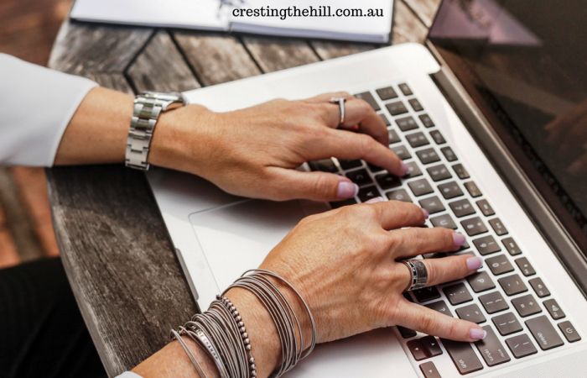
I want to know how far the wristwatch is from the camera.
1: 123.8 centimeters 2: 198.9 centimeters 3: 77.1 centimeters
3
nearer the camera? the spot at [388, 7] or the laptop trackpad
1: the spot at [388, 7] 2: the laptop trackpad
2
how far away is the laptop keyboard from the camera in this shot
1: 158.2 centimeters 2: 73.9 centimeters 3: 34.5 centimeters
2
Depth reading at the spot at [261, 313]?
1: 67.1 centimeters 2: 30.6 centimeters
1
